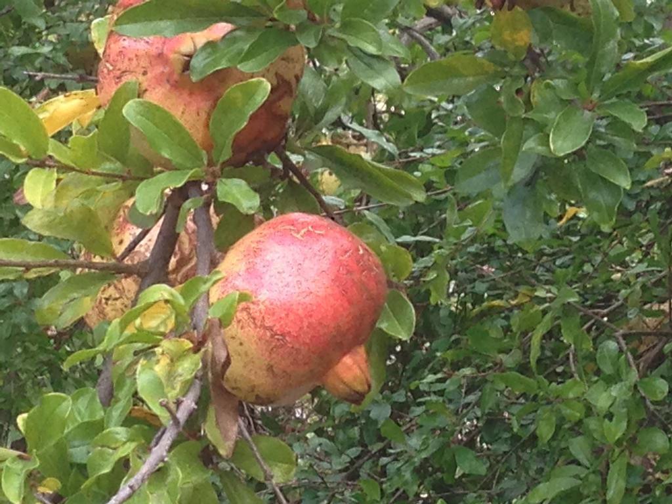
With the gripper opened to 2 inches, will the ripe pomegranate fruit near (x=300, y=310) fit between the fingers? Answer in JSON.
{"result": false}
Length of the pointed oval leaf near (x=371, y=176)? Use inches. Answer in JSON.
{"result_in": 2.3}
The yellow leaf near (x=67, y=109) width? Use inches. Answer in JSON.
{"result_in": 0.6}
To pick up the branch near (x=202, y=254), how wide is it across? Use inches. Answer in JSON.
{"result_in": 0.3}
how far the ripe pomegranate fruit near (x=300, y=310) from the yellow leaf near (x=67, y=109)
Use inches. Answer in JSON.
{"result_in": 7.4}
